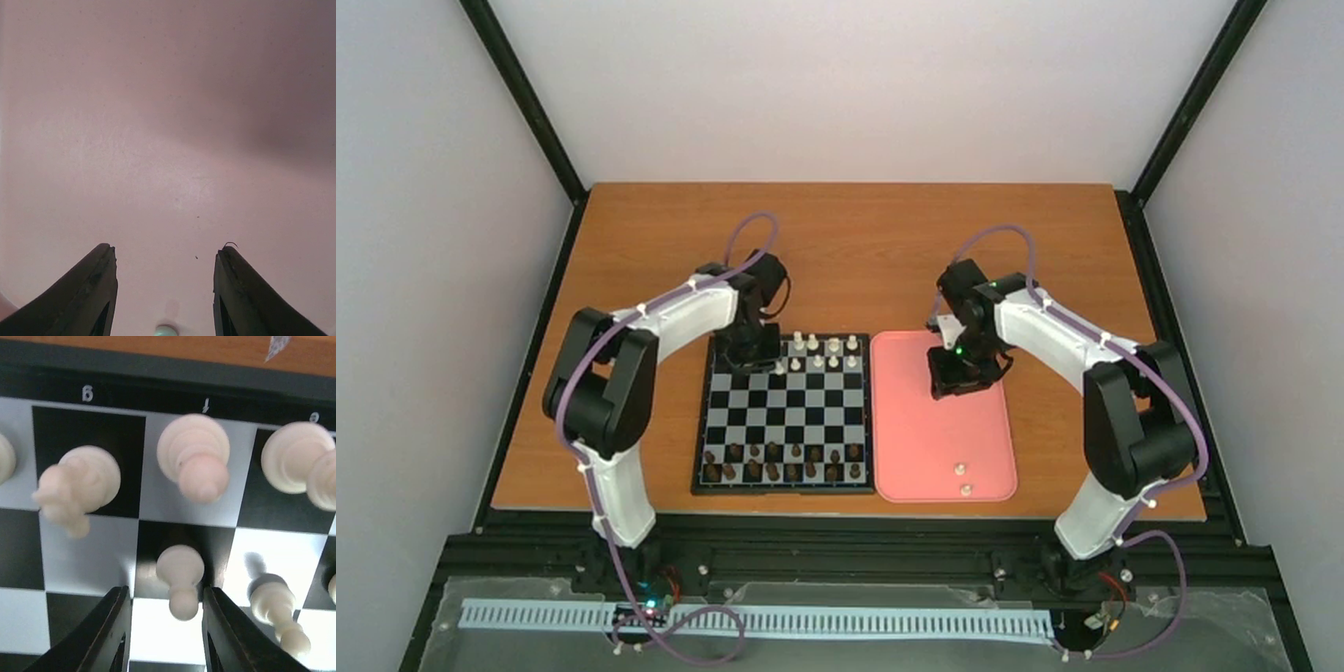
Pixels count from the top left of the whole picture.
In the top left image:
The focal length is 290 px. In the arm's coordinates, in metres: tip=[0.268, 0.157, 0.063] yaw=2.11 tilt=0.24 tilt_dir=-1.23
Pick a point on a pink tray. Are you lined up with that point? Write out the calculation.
Pink tray: at (186, 131)
Spot straight below the gripper: (192, 190)
Gap right in the picture ≈ -0.003 m
Gap up in the picture ≈ 0.030 m
Picture right, in the arm's axes = (cos(yaw), sin(yaw)) = (cos(2.11), sin(2.11)) = (-0.513, 0.858)
Picture up, in the arm's axes = (-sin(yaw), cos(yaw)) = (-0.858, -0.513)
Move = gap right · picture right + gap up · picture up = -0.003 · (-0.513, 0.858) + 0.030 · (-0.858, -0.513) = (-0.024, -0.018) m
Target = tip + move = (0.268, 0.157) + (-0.024, -0.018) = (0.244, 0.139) m
Distance to move = √((-0.024)² + (-0.018)²) = 0.030 m
Lined up (within 0.02 m)? 0.030 ≥ 0.02, so no
